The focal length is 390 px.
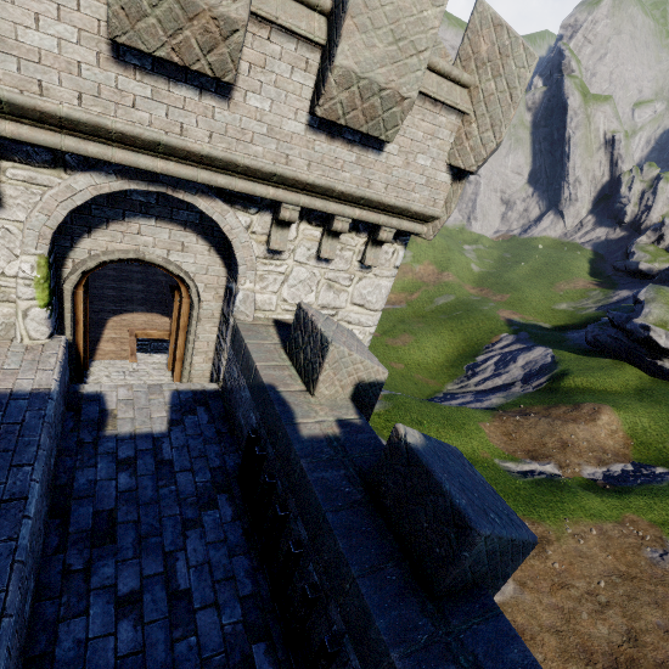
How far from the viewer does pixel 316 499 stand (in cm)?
417

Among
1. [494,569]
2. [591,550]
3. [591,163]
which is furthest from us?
[591,163]

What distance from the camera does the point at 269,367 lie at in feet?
20.2

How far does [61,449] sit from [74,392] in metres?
1.42

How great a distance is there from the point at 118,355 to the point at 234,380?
345 centimetres

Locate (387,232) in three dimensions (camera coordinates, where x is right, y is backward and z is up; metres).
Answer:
(1.01, -7.55, 1.91)

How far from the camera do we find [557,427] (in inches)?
1180

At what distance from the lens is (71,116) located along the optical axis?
15.4ft

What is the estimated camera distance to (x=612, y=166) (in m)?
77.9

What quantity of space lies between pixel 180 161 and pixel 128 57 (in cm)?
119

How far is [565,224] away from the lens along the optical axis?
79.5 metres

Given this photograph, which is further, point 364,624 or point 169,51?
point 169,51

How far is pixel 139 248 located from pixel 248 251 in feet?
6.27

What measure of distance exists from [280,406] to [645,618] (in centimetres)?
2122

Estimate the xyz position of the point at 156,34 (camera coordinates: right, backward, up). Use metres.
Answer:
(-1.96, -4.45, 3.27)

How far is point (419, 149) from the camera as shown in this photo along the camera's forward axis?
6.81 metres

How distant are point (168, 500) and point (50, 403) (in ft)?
6.72

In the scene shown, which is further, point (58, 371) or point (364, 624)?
point (58, 371)

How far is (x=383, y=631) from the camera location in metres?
3.10

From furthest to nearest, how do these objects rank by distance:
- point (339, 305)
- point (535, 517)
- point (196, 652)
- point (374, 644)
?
point (535, 517), point (339, 305), point (196, 652), point (374, 644)

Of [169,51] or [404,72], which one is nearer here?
[169,51]

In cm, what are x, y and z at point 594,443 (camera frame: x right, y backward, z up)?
(1932, -2862, -817)

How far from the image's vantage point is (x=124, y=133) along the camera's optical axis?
16.4ft
